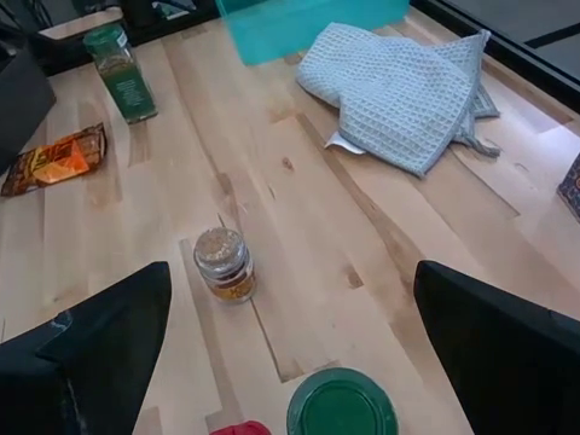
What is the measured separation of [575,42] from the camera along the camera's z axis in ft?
6.24

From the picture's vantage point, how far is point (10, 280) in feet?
1.17

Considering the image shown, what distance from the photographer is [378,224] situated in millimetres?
347

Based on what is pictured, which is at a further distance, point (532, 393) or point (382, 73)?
point (382, 73)

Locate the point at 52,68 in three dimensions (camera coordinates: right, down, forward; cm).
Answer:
(-37.7, -23.7, 59.3)

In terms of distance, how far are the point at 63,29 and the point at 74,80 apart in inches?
7.98

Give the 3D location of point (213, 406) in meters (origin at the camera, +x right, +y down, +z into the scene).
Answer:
(-0.054, 0.132, 0.271)

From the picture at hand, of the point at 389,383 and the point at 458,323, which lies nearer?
the point at 458,323

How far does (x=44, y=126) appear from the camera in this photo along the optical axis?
1.673 ft

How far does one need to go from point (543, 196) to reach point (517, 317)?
0.32 metres

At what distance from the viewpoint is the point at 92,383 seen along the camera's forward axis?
2.53 inches

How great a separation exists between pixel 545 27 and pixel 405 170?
7.206 feet

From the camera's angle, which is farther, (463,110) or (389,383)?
(463,110)

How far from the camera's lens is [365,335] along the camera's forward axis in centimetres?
28.9

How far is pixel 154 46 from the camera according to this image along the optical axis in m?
0.60

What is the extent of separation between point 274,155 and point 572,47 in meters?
2.12

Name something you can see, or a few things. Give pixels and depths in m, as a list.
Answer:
- cloth [406, 88]: 0.413 m

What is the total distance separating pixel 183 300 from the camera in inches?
12.76
